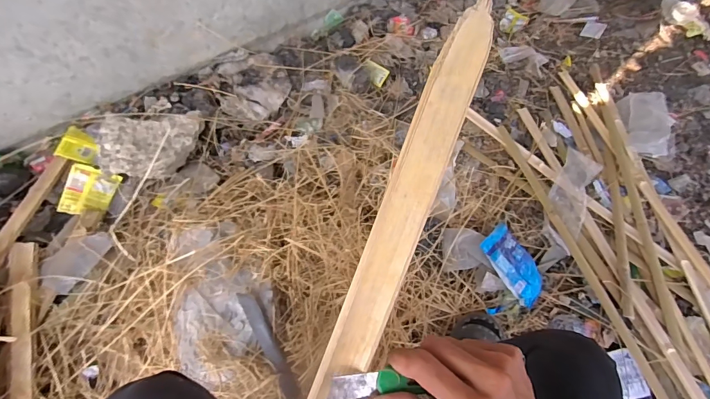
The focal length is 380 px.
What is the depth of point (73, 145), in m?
0.956
